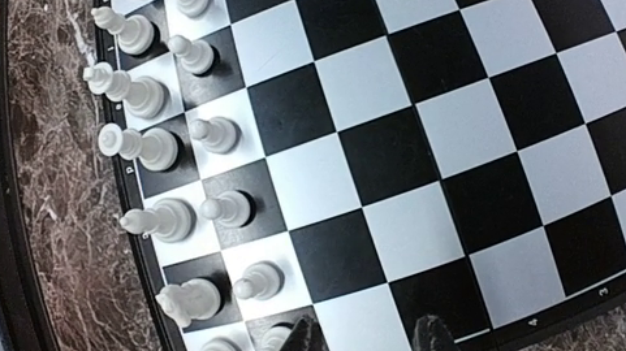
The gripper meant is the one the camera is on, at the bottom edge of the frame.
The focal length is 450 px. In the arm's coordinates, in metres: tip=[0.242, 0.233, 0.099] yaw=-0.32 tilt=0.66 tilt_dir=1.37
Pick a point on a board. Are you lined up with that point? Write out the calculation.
Board: at (463, 78)
Going straight down, the gripper lands at: (386, 284)
Gap right in the picture ≈ 0.032 m
Gap up in the picture ≈ 0.080 m
Picture right, in the arm's axes = (cos(yaw), sin(yaw)) = (cos(-0.32), sin(-0.32)) = (0.949, -0.315)
Picture up, in the arm's axes = (-sin(yaw), cos(yaw)) = (0.315, 0.949)
Move = gap right × picture right + gap up × picture up = 0.032 × (0.949, -0.315) + 0.080 × (0.315, 0.949) = (0.056, 0.066) m
Goal = tip + move = (0.242, 0.233) + (0.056, 0.066) = (0.298, 0.299) m
Distance to move = √(0.056² + 0.066²) = 0.087 m
Lined up (within 0.02 m)? 0.087 ≥ 0.02, so no
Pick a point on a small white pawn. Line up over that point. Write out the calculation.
Small white pawn: at (194, 55)
Going straight down, the gripper lands at: (386, 284)
Gap right in the picture ≈ -0.080 m
Gap up in the picture ≈ 0.093 m
Picture right, in the arm's axes = (cos(yaw), sin(yaw)) = (cos(-0.32), sin(-0.32)) = (0.949, -0.315)
Picture up, in the arm's axes = (-sin(yaw), cos(yaw)) = (0.315, 0.949)
Move = gap right × picture right + gap up × picture up = -0.080 × (0.949, -0.315) + 0.093 × (0.315, 0.949) = (-0.047, 0.113) m
Goal = tip + move = (0.242, 0.233) + (-0.047, 0.113) = (0.195, 0.346) m
Distance to move = √((-0.047)² + 0.113²) = 0.122 m
Lined up before the move (within 0.02 m)? 0.122 ≥ 0.02, so no
